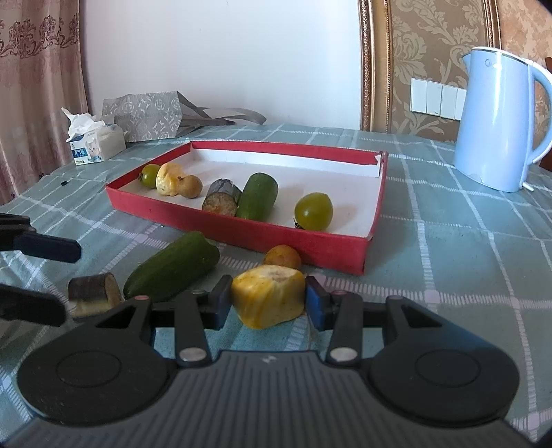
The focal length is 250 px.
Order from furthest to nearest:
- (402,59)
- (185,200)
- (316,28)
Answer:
(316,28) > (402,59) > (185,200)

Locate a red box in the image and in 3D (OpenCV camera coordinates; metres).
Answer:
(241, 234), at (-0.021, 0.013, 0.207)

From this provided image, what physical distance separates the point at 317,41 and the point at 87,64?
3.687 feet

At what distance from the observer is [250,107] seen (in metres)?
0.791

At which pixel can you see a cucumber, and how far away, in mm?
(172, 265), 172 mm

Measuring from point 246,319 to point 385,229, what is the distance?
0.172 metres

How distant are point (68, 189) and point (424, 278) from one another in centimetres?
57.8

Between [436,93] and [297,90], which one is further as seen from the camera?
[297,90]

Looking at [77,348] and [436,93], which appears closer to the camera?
[77,348]

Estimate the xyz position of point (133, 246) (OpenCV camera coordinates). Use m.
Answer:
(-0.135, 0.028, 0.234)

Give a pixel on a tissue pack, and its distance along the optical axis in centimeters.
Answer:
(92, 145), 49.3 centimeters

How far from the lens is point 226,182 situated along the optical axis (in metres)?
0.256

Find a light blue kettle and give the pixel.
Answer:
[497,120]

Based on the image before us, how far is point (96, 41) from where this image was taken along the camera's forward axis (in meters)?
0.804

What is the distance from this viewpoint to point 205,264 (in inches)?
7.34

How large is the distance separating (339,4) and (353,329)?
812mm

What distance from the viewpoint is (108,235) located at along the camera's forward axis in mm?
253

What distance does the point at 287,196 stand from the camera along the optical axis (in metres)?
0.291

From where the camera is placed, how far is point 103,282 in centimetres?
14.5

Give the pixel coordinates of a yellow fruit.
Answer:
[269,296]

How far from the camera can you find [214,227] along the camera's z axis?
0.713 ft

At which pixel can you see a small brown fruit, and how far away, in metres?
(282,257), 0.175 metres

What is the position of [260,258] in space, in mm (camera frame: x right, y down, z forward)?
(-6, 32, 208)
